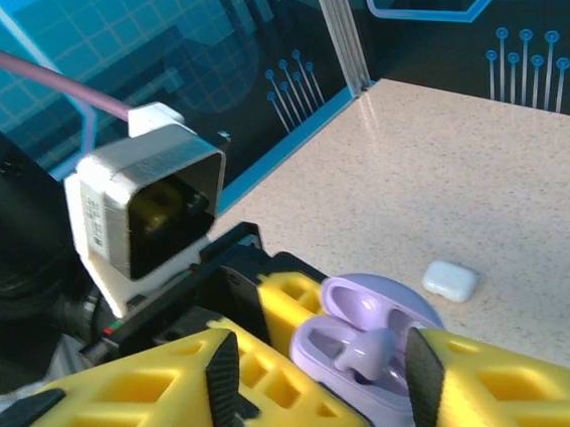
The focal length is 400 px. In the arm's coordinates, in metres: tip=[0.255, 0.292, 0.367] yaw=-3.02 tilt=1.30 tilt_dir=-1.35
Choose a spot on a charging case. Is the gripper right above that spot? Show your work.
Charging case: at (360, 302)
Spot straight below the gripper: (364, 407)
Error right in the image ≈ 0.003 m
Error up in the image ≈ 0.034 m
Image right, in the arm's axes = (cos(yaw), sin(yaw)) = (cos(-3.02), sin(-3.02)) = (-0.993, -0.121)
Image up, in the arm's axes = (-sin(yaw), cos(yaw)) = (0.121, -0.993)
Move = error right * image right + error up * image up = 0.003 * (-0.993, -0.121) + 0.034 * (0.121, -0.993) = (0.001, -0.034) m
Target = tip + move = (0.255, 0.292) + (0.001, -0.034) = (0.256, 0.258) m
Length of the move = sqrt(0.001^2 + (-0.034)^2) = 0.034 m
Lined up (within 0.02 m)? 0.034 >= 0.02, so no
